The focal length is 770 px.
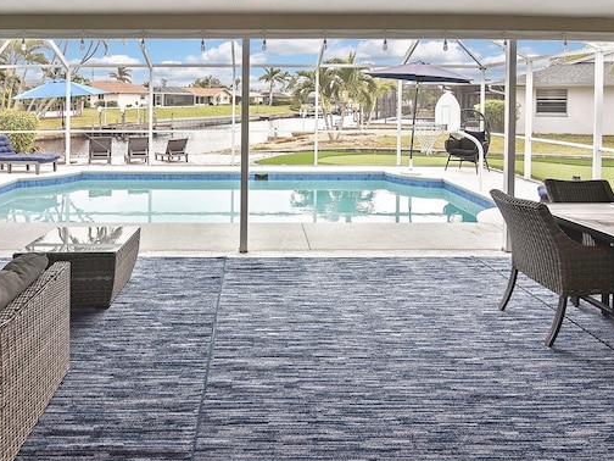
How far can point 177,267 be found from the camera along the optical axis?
648cm

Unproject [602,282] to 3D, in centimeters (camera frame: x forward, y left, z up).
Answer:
(436, -165, -29)

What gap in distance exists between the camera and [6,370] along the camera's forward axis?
2.69 meters

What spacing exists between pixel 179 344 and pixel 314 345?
774 millimetres

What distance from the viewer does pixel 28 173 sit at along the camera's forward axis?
13249mm

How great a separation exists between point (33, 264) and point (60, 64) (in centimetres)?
1185

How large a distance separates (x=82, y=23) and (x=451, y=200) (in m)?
7.17

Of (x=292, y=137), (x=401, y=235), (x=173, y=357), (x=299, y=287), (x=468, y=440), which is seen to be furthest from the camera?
(x=292, y=137)

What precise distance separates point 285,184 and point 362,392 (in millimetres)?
10514

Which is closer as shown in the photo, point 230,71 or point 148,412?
point 148,412

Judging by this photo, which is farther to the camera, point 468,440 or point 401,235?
point 401,235

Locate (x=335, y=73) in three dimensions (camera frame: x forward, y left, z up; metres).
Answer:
(16.86, -0.62, 3.43)

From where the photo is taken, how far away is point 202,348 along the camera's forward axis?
14.2ft

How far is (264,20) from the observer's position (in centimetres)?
681

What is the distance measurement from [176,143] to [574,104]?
927 centimetres

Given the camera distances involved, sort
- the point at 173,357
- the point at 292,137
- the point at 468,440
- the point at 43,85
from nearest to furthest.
the point at 468,440 < the point at 173,357 < the point at 43,85 < the point at 292,137

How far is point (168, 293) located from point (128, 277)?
416mm

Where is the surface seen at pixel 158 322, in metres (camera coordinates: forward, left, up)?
(4.82, 0.93, -0.58)

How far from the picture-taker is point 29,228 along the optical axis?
8363 mm

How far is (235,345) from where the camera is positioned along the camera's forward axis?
440 centimetres

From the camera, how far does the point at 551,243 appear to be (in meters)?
4.33

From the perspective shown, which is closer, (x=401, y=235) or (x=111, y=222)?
(x=401, y=235)

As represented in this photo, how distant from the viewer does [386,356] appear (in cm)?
425
